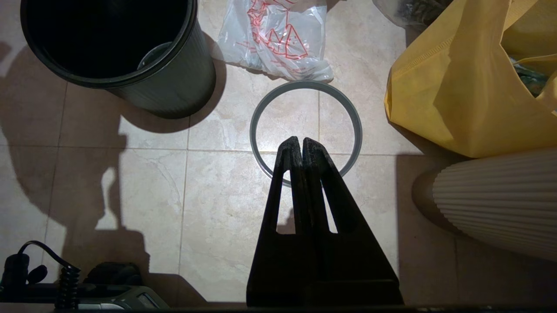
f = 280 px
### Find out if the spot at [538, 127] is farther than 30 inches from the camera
No

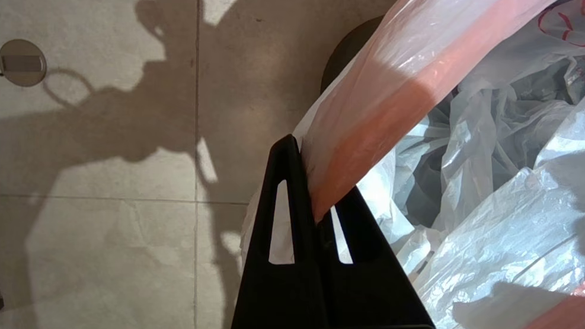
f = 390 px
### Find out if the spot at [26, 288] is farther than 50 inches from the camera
No

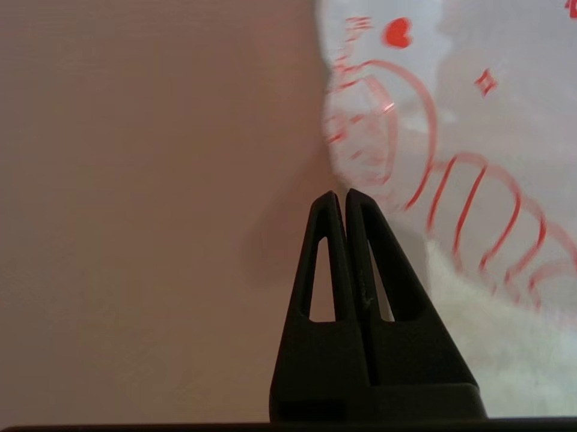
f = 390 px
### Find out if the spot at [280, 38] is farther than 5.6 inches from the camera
Yes

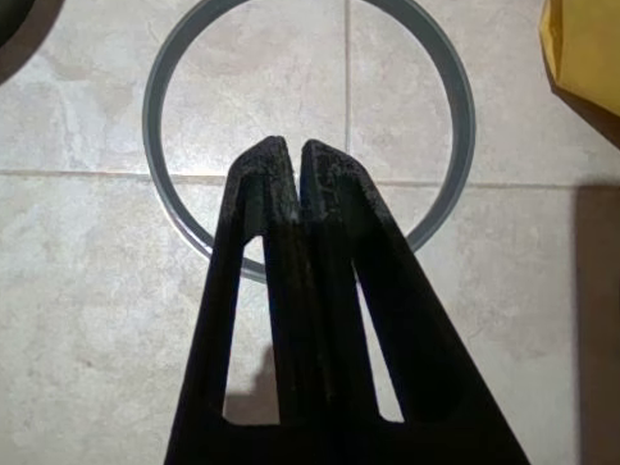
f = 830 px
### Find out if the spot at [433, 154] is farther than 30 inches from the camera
No

